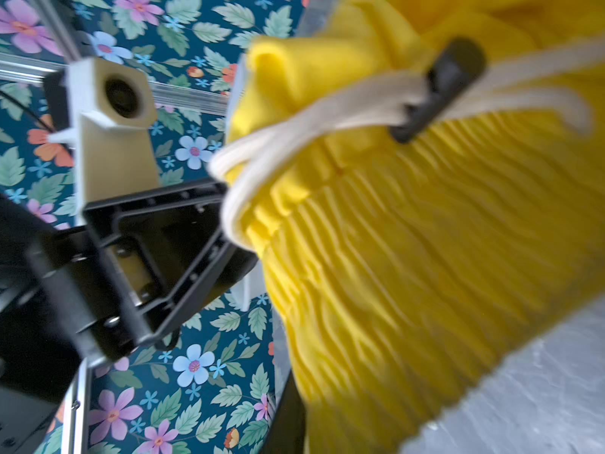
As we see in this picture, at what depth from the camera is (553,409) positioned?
12.4cm

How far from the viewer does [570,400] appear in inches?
4.63

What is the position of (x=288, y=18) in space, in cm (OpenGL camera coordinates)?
(-2.5, 37.0, -47.0)

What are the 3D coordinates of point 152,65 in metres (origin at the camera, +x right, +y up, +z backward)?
(-0.338, 0.343, -0.582)

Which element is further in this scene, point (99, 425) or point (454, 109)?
point (99, 425)

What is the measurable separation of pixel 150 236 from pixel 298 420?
0.103m

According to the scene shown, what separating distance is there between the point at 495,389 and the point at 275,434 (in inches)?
6.20

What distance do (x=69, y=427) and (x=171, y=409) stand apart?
0.569 feet

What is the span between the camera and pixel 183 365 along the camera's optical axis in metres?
0.631

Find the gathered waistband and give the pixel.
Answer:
(427, 255)

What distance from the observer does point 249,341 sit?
0.688 meters

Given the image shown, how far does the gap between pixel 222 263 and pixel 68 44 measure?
0.642 metres

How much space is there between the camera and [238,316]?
0.686m

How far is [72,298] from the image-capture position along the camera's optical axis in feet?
0.385

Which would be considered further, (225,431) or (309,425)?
(225,431)

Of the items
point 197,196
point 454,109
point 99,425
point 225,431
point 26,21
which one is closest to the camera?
point 454,109

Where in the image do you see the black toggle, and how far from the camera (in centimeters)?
[443,86], 5.4 centimeters

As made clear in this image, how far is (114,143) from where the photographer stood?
0.489ft

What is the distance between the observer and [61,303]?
0.385 feet
